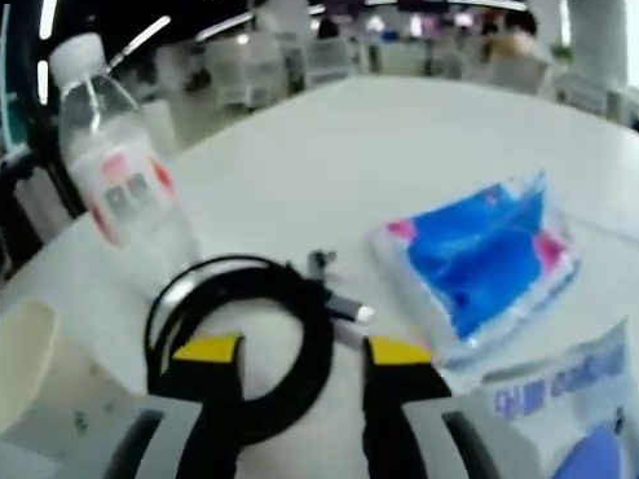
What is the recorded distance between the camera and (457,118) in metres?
0.37

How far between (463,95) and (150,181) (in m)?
0.62

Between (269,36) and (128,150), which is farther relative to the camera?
(269,36)

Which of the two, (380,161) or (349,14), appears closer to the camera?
(380,161)

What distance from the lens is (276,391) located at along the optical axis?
0.360 ft

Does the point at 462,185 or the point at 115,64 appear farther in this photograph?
the point at 115,64

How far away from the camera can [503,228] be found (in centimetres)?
13.5

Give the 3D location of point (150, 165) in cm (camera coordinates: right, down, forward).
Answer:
(-9.0, -3.9, 12.3)

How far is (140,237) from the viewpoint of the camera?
129 mm

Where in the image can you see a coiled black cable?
(316, 348)

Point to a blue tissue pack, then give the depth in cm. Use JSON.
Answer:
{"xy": [480, 263], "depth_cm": 13.3}

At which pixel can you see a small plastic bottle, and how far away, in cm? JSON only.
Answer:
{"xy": [118, 179], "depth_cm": 10.8}

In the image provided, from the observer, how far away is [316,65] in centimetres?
227.7

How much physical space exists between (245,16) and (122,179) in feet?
16.18

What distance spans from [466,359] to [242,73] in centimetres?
283.9

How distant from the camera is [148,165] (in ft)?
0.40

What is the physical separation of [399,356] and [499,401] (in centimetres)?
5.6

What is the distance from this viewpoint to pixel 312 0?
3270 millimetres

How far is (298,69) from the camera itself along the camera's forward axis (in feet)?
8.89

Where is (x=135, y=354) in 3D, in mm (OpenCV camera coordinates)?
(-115, 77, 136)
